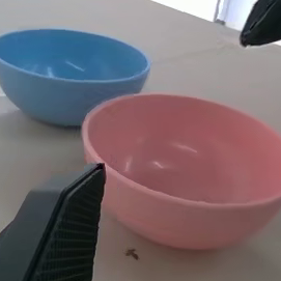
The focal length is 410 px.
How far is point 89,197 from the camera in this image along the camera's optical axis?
3.53 inches

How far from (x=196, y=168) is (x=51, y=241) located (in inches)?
9.55

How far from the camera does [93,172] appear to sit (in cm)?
9.6

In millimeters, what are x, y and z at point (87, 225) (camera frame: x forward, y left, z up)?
(88, 11, -18)

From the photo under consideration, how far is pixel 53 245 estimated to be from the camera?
0.070 metres

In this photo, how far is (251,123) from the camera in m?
0.287

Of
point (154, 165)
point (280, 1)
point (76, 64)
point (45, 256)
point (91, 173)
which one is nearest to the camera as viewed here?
point (45, 256)

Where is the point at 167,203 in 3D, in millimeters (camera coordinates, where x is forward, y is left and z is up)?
(194, -13, -30)

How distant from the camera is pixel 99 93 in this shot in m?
0.329

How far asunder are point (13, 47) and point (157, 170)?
0.648ft

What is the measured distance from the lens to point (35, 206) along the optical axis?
3.03 inches

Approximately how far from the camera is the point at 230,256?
0.238m

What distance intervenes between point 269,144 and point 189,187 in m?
0.064

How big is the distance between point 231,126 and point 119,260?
0.132m

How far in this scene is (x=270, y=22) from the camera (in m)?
0.206

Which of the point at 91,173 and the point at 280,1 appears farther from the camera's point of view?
the point at 280,1

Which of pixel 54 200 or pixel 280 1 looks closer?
pixel 54 200

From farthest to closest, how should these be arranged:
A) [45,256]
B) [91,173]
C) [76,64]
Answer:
[76,64] → [91,173] → [45,256]

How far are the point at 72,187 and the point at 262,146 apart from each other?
21.6 cm

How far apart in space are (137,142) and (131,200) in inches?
3.94

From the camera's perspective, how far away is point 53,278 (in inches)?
2.72

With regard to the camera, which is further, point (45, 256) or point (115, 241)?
point (115, 241)

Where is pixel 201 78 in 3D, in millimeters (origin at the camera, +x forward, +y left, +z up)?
(523, -79, 80)
